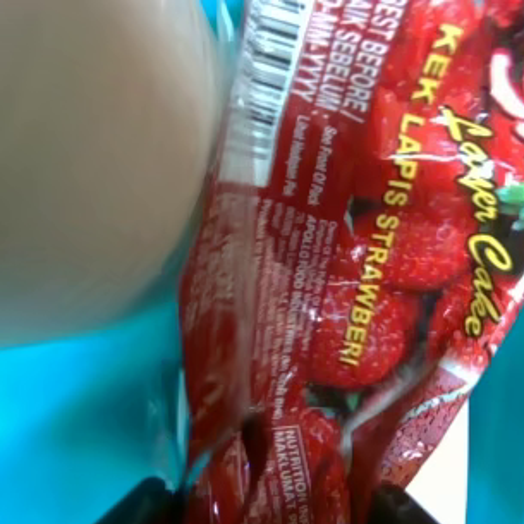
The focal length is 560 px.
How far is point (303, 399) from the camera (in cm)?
8.6
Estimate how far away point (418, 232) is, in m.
0.09
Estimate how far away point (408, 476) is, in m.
0.09
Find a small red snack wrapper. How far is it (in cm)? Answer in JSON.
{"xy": [387, 198], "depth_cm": 8.4}
